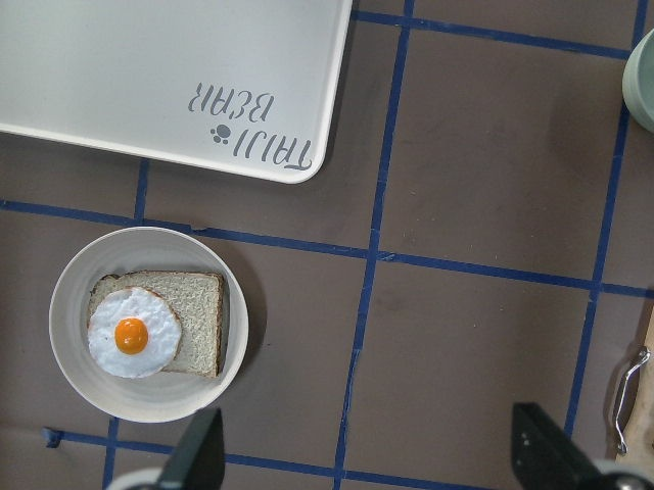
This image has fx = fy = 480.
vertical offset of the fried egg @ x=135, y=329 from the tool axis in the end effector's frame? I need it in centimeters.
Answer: Down 5.8 centimeters.
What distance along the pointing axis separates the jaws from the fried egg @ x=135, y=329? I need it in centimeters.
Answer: 29.8 centimeters.
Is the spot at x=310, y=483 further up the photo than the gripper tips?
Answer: No.
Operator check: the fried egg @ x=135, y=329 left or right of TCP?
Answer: Left.
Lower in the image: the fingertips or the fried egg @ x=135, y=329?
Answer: The fingertips.
